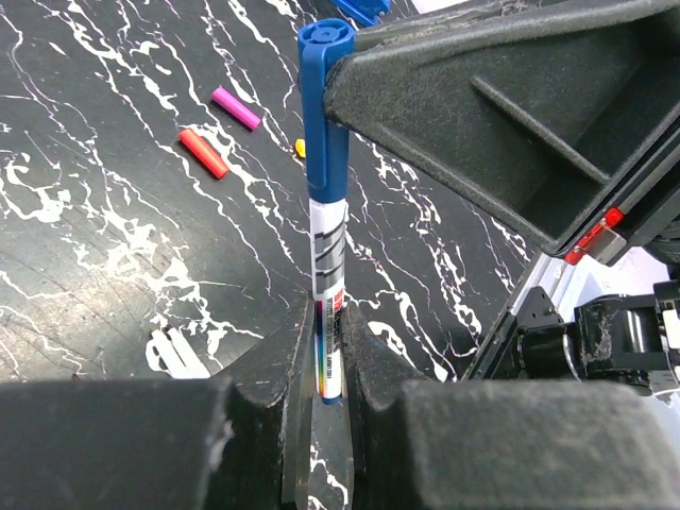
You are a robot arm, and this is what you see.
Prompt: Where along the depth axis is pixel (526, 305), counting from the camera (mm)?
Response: ~496 mm

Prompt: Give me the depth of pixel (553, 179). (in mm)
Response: ~120 mm

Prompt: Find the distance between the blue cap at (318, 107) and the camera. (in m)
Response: ~0.094 m

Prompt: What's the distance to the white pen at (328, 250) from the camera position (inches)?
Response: ~4.9 in

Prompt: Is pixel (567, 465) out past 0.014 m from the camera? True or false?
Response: true

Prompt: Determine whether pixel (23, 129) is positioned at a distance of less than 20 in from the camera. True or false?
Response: true

